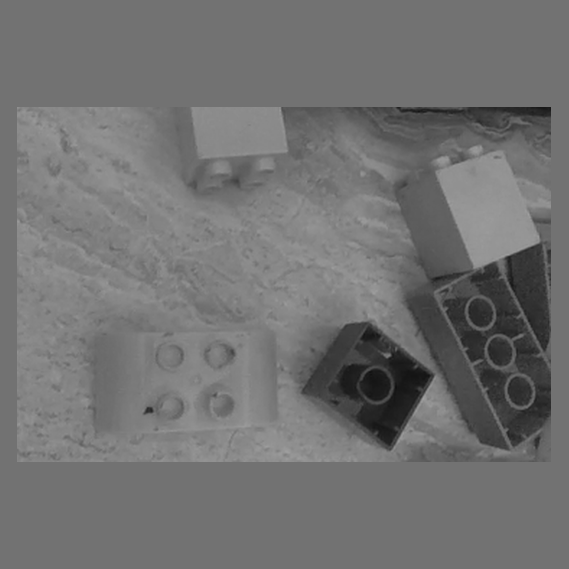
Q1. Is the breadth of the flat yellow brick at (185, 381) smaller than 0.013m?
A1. no

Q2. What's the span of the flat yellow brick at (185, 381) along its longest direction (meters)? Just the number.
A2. 0.061

